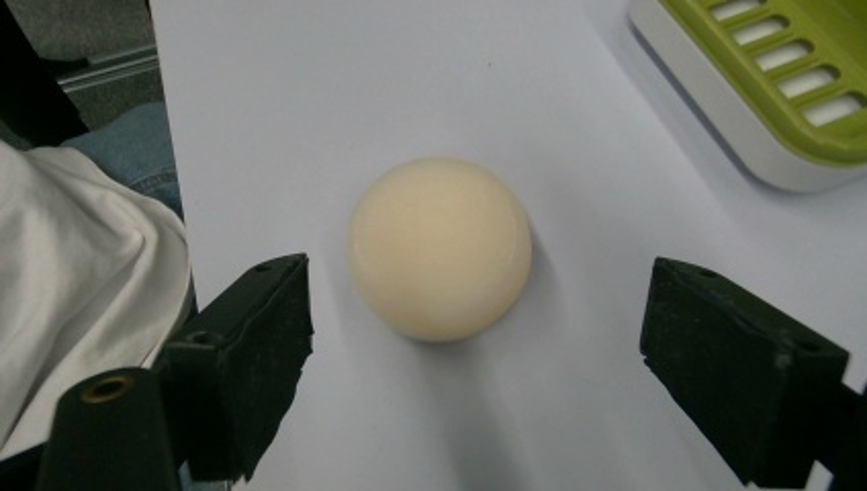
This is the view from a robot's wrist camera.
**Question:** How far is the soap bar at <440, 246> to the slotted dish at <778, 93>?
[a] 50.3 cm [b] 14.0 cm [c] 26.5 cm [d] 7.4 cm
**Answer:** [b] 14.0 cm

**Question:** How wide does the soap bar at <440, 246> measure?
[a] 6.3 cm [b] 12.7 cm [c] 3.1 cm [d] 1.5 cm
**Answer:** [a] 6.3 cm

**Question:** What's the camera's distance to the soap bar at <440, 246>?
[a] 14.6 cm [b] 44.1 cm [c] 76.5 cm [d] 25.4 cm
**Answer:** [a] 14.6 cm

